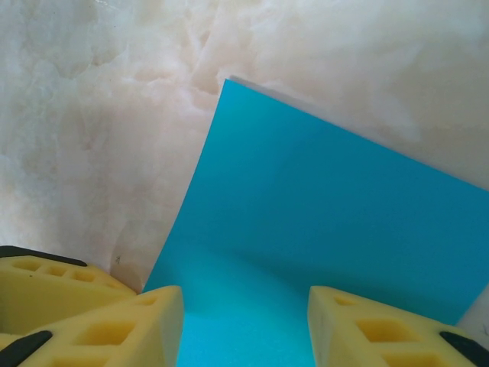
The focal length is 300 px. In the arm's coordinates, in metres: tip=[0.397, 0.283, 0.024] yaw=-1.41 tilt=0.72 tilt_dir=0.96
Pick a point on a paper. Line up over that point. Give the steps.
Paper: at (298, 204)
Spot straight below the gripper: (265, 289)
Gap right in the picture ≈ 0.013 m
Gap up in the picture ≈ 0.029 m
Picture right, in the arm's axes = (cos(yaw), sin(yaw)) = (cos(-1.41), sin(-1.41)) = (0.160, -0.987)
Picture up, in the arm's axes = (-sin(yaw), cos(yaw)) = (0.987, 0.160)
Move = gap right * picture right + gap up * picture up = 0.013 * (0.160, -0.987) + 0.029 * (0.987, 0.160) = (0.031, -0.008) m
Goal = tip + move = (0.397, 0.283) + (0.031, -0.008) = (0.428, 0.275) m
Length of the move = sqrt(0.031^2 + (-0.008)^2) = 0.032 m
Lined up before the move (within 0.02 m)? 0.032 >= 0.02, so no
